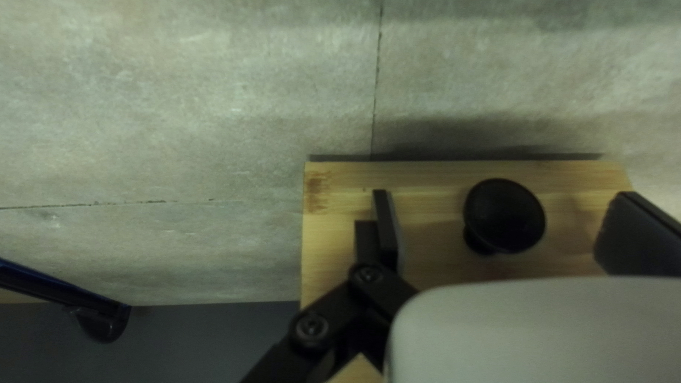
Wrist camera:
Compute the depth of the round black knob in camera coordinates.
[A] 157 millimeters
[B] 112 millimeters
[C] 80 millimeters
A
Edge to edge, how wide is the round black knob?
[A] 34 millimeters
[B] 54 millimeters
[C] 88 millimeters
[D] 143 millimeters
A
